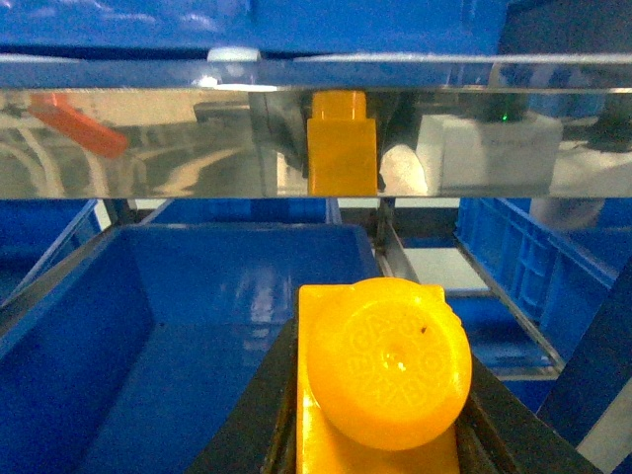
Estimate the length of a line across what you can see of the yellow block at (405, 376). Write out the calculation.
Real span ≈ 3.0 cm
Edge pixels: (298, 376), (470, 376)
Span in the image = 470 - 298 = 172 px
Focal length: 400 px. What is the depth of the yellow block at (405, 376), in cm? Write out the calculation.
Distance = focal length × real span / span in the image = 400 × 3.0 / 172 = 7.0 cm
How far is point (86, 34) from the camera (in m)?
0.168
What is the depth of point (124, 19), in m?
0.167
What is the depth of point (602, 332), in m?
0.223
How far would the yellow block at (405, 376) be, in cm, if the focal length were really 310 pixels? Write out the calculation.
Distance = focal length × real span / span in the image = 310 × 3.0 / 172 = 5.4 cm
